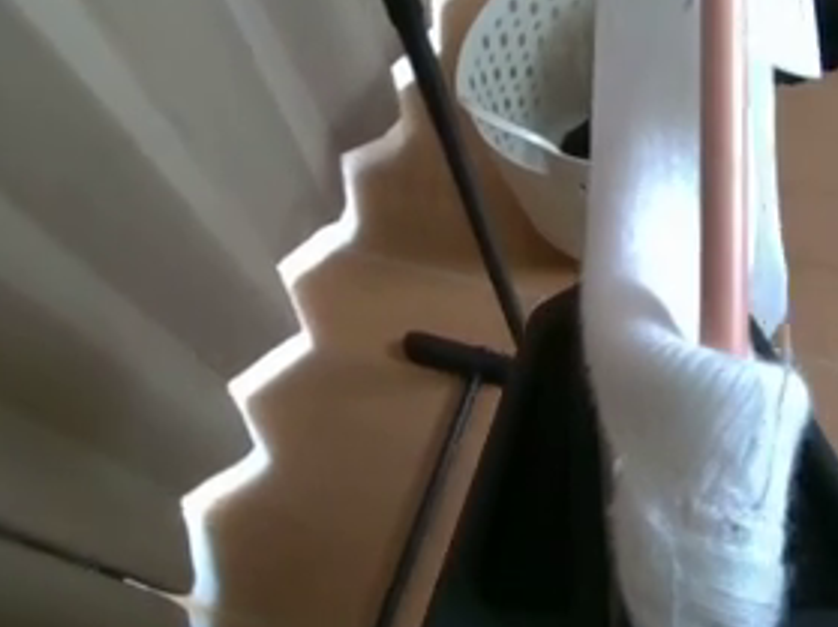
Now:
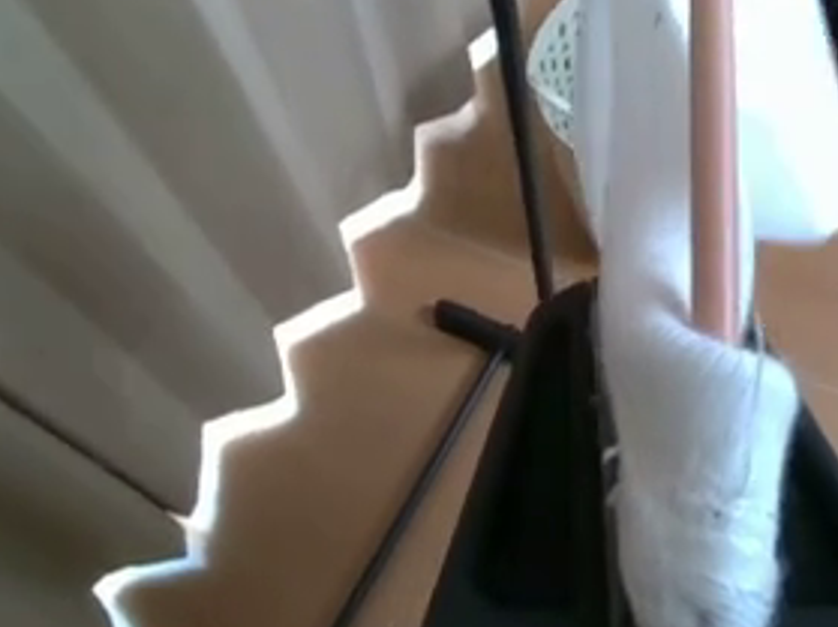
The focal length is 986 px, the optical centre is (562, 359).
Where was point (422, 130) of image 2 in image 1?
[349, 158]
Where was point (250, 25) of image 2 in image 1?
[161, 90]
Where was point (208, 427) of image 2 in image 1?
[187, 500]
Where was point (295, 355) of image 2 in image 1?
[255, 406]
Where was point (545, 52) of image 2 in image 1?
[472, 67]
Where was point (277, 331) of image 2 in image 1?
[232, 387]
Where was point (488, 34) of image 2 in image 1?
[403, 61]
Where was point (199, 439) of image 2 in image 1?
[181, 514]
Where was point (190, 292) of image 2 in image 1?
[145, 372]
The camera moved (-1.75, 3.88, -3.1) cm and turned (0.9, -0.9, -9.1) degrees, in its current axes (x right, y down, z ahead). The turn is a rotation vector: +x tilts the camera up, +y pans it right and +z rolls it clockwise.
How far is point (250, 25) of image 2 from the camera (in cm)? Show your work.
In image 1: (161, 90)
Lens distortion: small
Corrected for the turn = (161, 90) rotated by (-0.9, 0.9, 9.1) degrees = (226, 50)
Shift in y = 50 - 25 = 25 px
Pixels from centre = 50 - 359 = -309 px
Depth = (focal length × move down - pixels from centre × move ahead) / shift = (986 × 3.88 - (-309) × (-3.1)) / 25 = (3825.68 - 957.9) / 25 = 2867.78 / 25 = 114.7 cm
